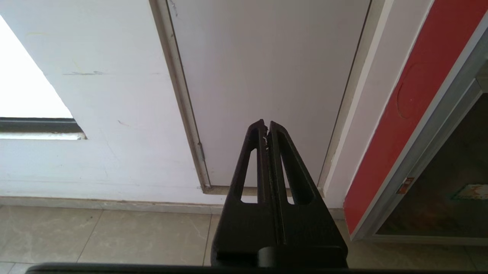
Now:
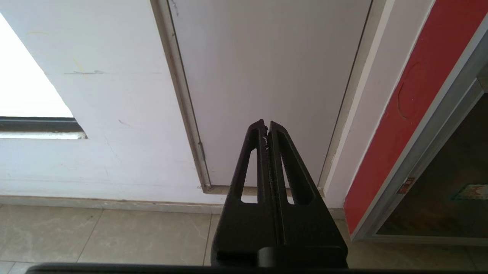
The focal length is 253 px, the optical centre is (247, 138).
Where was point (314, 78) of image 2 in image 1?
[313, 78]
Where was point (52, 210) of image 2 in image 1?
[52, 210]
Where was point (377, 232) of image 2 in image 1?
[377, 232]
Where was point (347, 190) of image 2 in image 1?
[346, 190]
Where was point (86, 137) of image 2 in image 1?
[85, 138]
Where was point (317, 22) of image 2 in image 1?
[316, 22]
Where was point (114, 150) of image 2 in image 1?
[114, 151]
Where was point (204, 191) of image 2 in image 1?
[204, 192]
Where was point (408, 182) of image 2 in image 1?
[407, 182]
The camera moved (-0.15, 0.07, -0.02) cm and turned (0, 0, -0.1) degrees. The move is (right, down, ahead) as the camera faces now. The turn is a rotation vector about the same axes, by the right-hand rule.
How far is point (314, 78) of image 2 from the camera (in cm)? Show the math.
Same point in image 1: (313, 78)
Lens distortion: small
Corrected for the turn = (313, 78) rotated by (0, 0, 0.1) degrees = (313, 78)
Disparity in x = 313 - 314 = -1 px, too small to triangulate
Estimated depth ≈ 76.4 cm
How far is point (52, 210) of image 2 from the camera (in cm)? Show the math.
Same point in image 1: (52, 210)
Lens distortion: small
Corrected for the turn = (52, 210) rotated by (0, 0, 0.1) degrees = (52, 210)
Disparity in x = 52 - 52 = 0 px, too small to triangulate
Estimated depth ≈ 135.0 cm
